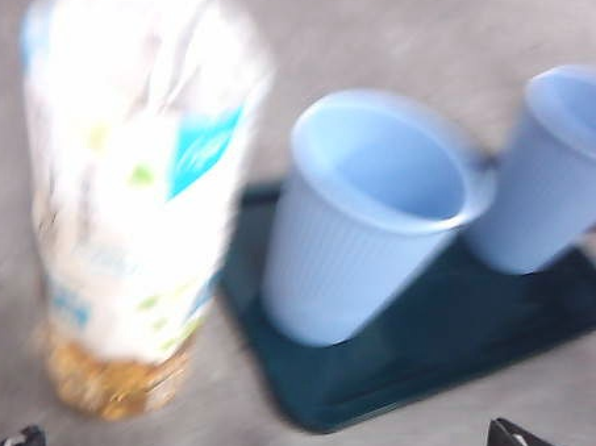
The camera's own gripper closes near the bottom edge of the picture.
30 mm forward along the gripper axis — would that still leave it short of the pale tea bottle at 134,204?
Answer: yes
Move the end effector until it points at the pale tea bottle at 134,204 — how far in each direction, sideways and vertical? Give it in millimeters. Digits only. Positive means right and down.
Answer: (-37, -38)
